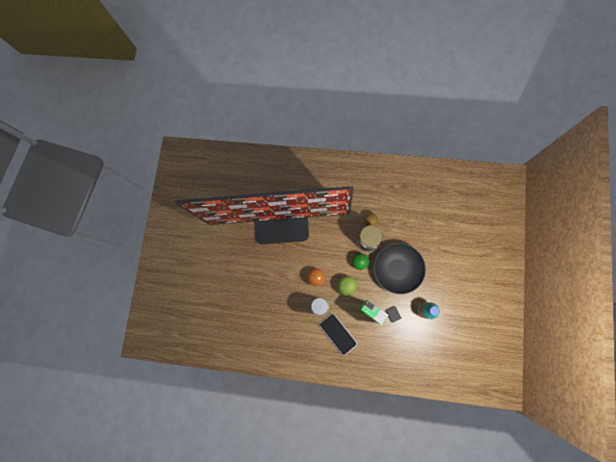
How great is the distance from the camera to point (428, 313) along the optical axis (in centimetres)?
137.0

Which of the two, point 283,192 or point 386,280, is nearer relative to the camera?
point 283,192

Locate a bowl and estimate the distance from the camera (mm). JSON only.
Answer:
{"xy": [399, 269], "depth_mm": 1543}

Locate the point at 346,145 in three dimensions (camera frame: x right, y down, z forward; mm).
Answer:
(235, -527, 2416)

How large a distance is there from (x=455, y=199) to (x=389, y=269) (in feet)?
1.291

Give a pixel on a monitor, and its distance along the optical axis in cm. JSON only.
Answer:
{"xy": [273, 211], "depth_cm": 139.9}

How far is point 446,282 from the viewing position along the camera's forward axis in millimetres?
1525

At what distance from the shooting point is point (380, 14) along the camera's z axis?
2568 mm

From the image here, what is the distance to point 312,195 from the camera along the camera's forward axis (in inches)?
48.64

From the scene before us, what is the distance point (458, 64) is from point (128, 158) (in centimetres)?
218.5

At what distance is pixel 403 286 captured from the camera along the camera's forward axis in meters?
1.521

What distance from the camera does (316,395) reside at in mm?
2157

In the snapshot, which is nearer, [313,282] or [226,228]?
[313,282]

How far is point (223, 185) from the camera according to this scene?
1.667 metres

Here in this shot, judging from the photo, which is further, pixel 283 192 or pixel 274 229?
pixel 274 229

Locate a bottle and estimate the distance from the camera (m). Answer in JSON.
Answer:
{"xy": [427, 310], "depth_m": 1.373}

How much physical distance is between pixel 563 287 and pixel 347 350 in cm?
76.0

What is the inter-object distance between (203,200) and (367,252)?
685mm

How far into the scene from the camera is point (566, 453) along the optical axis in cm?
201.5

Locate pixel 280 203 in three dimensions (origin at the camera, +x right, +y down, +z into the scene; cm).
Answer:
(-9.1, -9.1, 130.2)

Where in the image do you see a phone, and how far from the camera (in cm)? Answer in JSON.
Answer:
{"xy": [338, 334], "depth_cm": 151.0}
